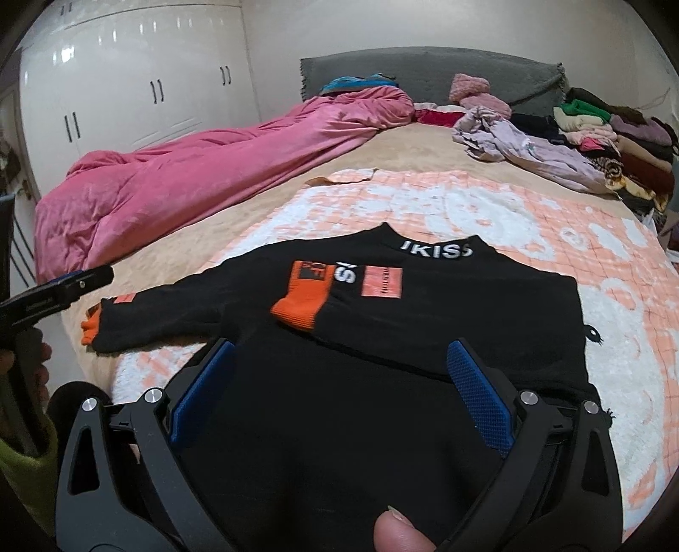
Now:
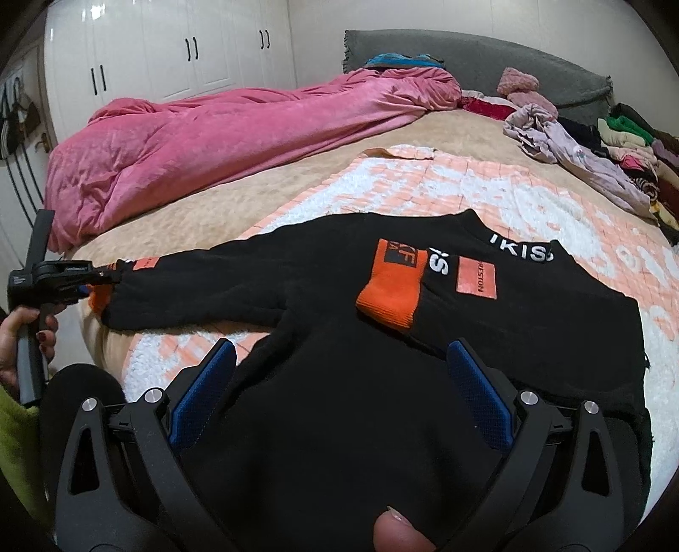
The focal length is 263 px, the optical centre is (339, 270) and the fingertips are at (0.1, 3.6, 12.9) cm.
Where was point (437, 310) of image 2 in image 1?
[338, 313]
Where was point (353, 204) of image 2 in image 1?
[287, 233]
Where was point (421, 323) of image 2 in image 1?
[323, 325]
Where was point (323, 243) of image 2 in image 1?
[254, 269]
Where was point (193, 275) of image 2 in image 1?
[159, 305]
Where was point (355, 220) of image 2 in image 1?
[282, 247]
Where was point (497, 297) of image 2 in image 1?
[402, 296]
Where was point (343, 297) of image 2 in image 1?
[265, 309]
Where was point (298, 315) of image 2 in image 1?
[230, 326]
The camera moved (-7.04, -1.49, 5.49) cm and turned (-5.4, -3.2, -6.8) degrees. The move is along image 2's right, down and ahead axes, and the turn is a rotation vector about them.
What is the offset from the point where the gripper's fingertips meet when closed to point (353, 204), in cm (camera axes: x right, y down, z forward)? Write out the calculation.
Match in image 1: (287, 233)
Lens distortion: small
Corrected for the turn = (287, 233) rotated by (5.4, 3.2, 6.8) degrees = (308, 203)
Shift in x = 308 - 353 = -45 px
Pixels from centre = 308 - 339 = -31 px
Depth = (focal length * move right - pixels from centre * move ahead) / shift = (263 * (-7.04) - (-31) * 5.49) / (-45) = (-1851.52 - (-170.19)) / (-45) = -1681.33 / (-45) = 37.4 cm
Right of the camera ~ 2.1 cm
Down from the camera ~ -9.7 cm
From the fingertips = (right, down, depth) - fingertips = (2.1, -9.7, 37.4) - (0.1, 3.6, 12.9) = (2.0, -13.3, 24.5) cm
Would closing now pinch that exact spot? no
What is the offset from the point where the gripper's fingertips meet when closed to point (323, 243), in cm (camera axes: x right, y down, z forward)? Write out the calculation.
Match in image 1: (254, 269)
Lens distortion: too large to triangulate
Depth by eye ~ 27.4 cm
Right of the camera = (x - centre x) * depth / focal length = (323 - 339) * 27.4 / 263 = -1.7 cm
Down from the camera = (y - centre y) * depth / focal length = (243 - 270) * 27.4 / 263 = -2.8 cm
From the fingertips = (right, down, depth) - fingertips = (-1.7, -2.8, 27.4) - (0.1, 3.6, 12.9) = (-1.8, -6.4, 14.5) cm
Would closing now pinch that exact spot? no
